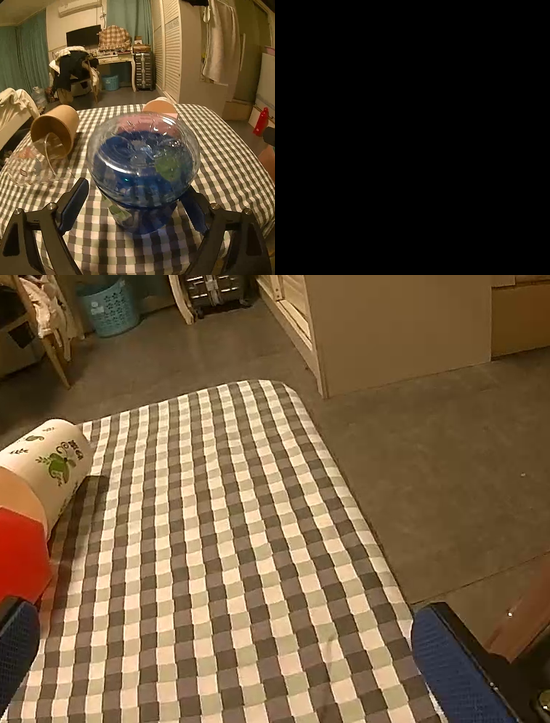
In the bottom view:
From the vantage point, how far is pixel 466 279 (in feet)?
3.73

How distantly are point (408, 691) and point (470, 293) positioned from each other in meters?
1.33

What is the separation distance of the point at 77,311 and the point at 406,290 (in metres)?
1.98

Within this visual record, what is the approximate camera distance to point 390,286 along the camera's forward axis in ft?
3.68

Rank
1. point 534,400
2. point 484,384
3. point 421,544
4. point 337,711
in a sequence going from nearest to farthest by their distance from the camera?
point 337,711 → point 421,544 → point 534,400 → point 484,384

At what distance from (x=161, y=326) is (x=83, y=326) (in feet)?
1.82

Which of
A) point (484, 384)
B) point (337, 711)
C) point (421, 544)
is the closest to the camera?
point (337, 711)

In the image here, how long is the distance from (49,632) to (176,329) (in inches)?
84.77

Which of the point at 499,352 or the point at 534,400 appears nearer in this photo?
the point at 534,400

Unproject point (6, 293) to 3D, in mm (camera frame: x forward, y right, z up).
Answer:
(1433, -1067, 822)

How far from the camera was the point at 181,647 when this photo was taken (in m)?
0.20

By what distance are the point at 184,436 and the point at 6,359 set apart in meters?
2.26

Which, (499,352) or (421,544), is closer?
(421,544)

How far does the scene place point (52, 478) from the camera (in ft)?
0.87

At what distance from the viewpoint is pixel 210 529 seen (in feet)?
0.87

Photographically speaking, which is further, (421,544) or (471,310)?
(471,310)

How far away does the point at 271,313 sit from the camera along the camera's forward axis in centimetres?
203.1

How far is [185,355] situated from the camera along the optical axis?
1831mm

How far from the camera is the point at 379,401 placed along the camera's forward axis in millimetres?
1286

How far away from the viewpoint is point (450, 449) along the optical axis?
3.522 ft

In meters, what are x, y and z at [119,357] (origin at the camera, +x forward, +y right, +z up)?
(1.969, -0.729, 0.669)

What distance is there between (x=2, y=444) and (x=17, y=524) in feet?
5.41

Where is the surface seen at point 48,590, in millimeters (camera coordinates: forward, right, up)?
(245, -136, -57)
